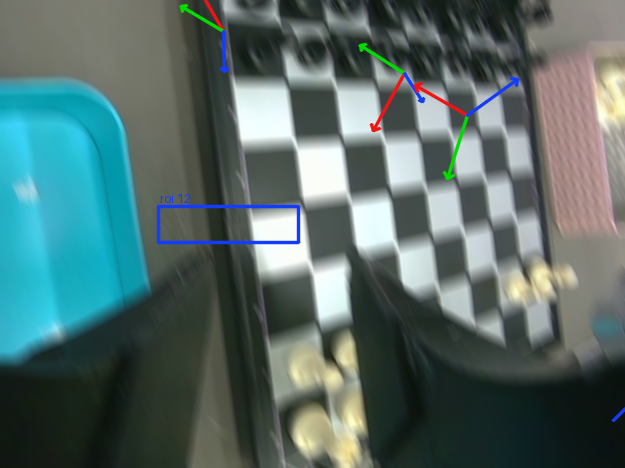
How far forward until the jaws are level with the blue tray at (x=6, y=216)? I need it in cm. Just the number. 4.7
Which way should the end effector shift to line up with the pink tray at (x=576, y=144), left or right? right
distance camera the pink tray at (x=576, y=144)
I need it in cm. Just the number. 43.4
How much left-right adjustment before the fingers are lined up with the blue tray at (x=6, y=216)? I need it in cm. left: 12.2
